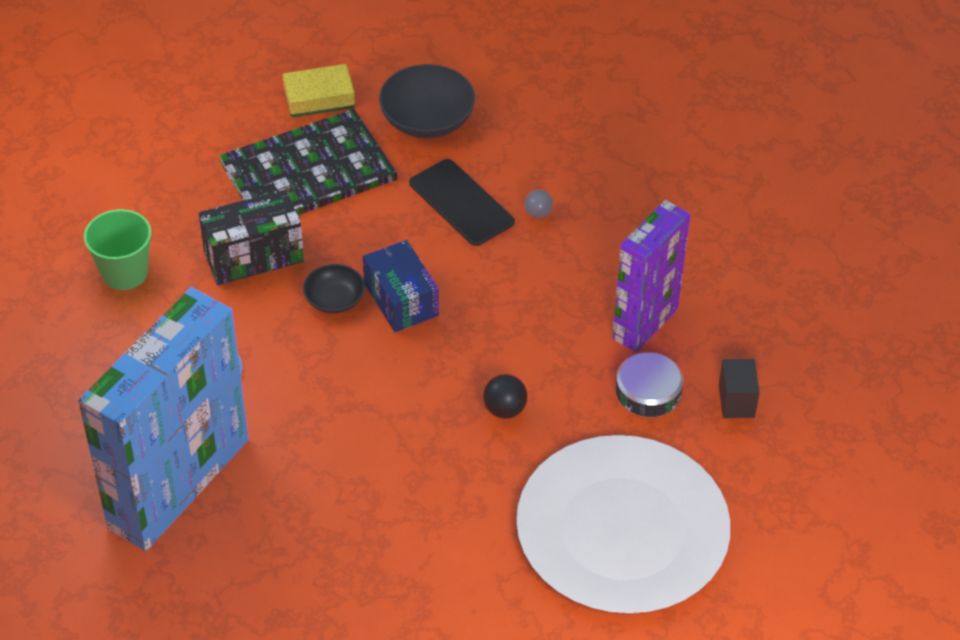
What is the depth value of point 603,376? Use a full sentence.
From the viewpoint of this photo, point 603,376 is 8.8 feet away.
Tell me the distance between the camera and the ball near 505,396. Use a full sentence.
Measured from the camera, the ball near 505,396 is 8.5 feet away.
How far does the cup near 120,247 lie from the point of view of this shot? Use a full sentence.
Looking through the camera, the cup near 120,247 is about 9.1 feet away.
From the camera, how far is the box near 650,275? Use a full sentence.
The box near 650,275 has a depth from the camera of 8.5 feet.
Depth of point 221,30 from the viewer? Use a full sentence.
The distance from the camera to point 221,30 is 10.1 feet.
